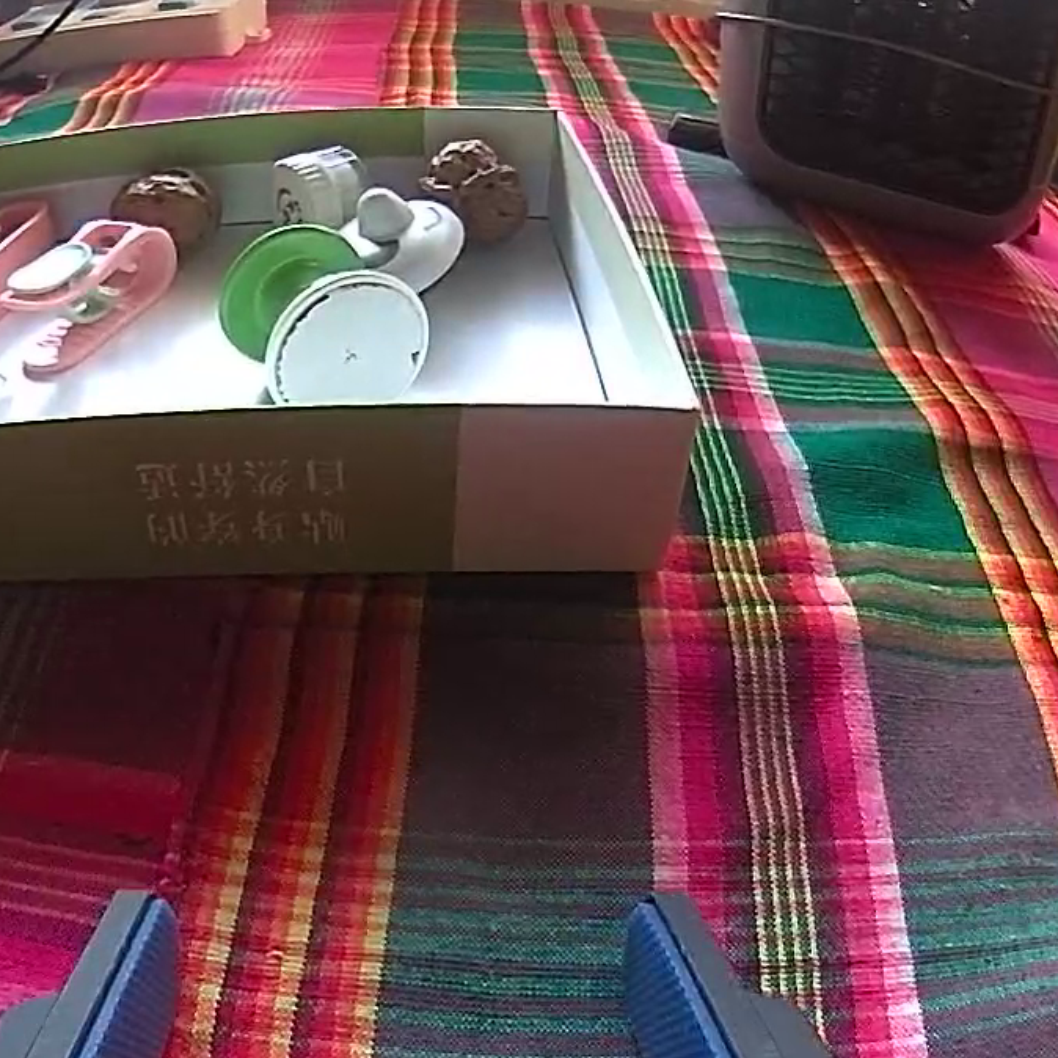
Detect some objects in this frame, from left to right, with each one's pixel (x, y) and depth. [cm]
- pink plastic clip: [102, 280]; 20.4 cm
- green round lid: [275, 269]; 18.5 cm
- white suction hook: [413, 242]; 20.1 cm

